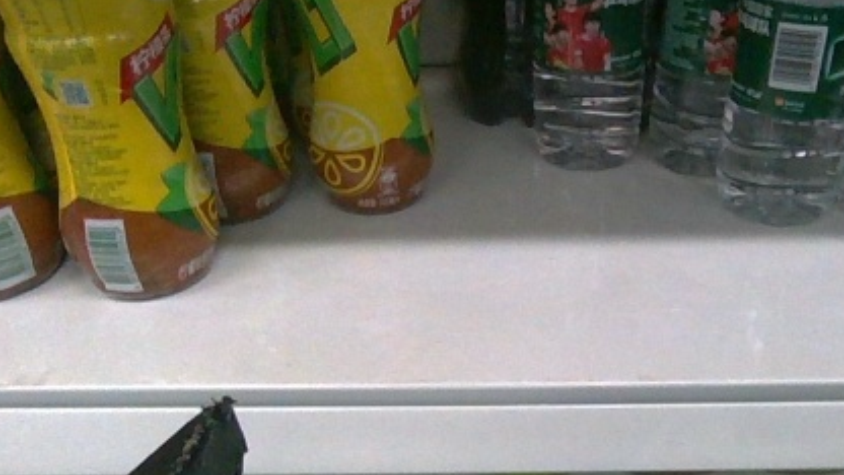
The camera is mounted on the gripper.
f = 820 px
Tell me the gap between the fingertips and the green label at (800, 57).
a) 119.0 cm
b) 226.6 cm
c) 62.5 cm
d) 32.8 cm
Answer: d
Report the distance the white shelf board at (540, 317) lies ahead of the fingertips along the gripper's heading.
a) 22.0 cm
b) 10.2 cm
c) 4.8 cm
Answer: a
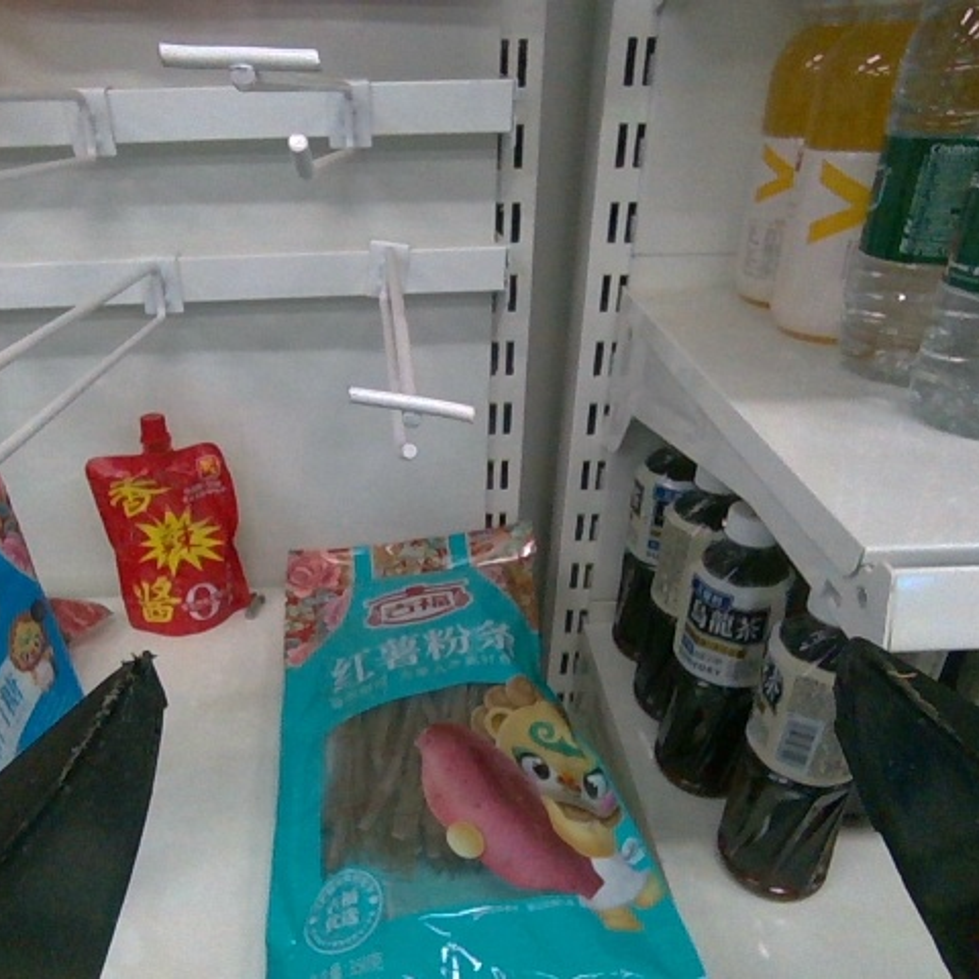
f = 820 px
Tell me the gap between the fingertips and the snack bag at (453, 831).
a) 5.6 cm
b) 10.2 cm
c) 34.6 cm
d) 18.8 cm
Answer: c
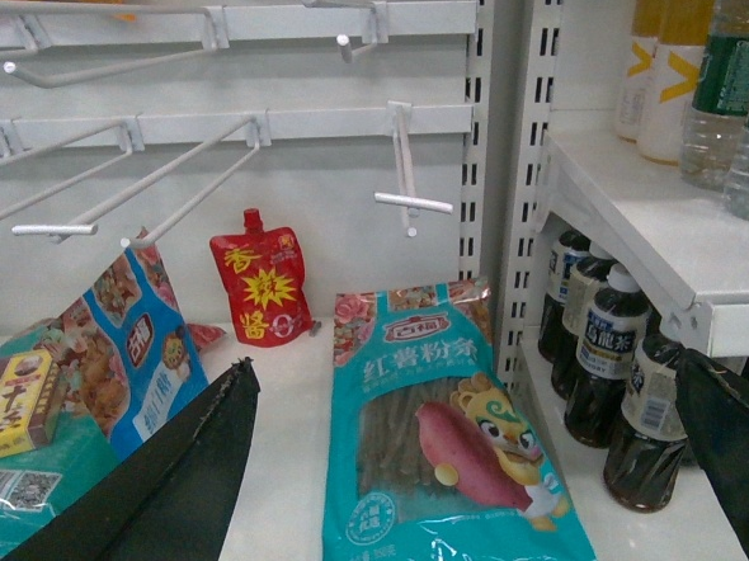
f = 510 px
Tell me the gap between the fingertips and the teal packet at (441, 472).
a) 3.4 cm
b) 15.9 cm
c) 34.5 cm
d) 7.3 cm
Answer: c
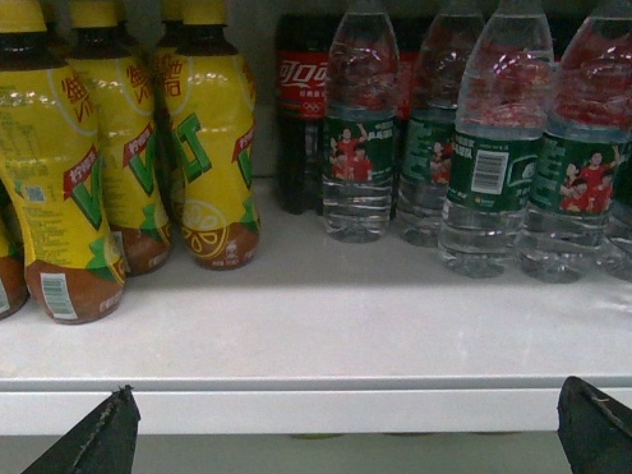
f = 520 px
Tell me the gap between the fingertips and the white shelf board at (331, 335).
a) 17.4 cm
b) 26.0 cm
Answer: b
